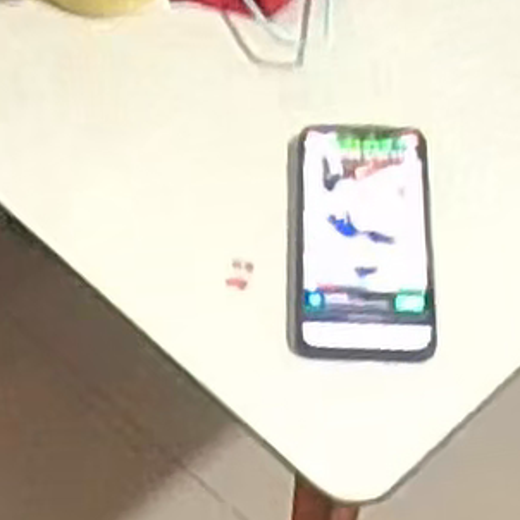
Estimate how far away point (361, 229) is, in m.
0.740
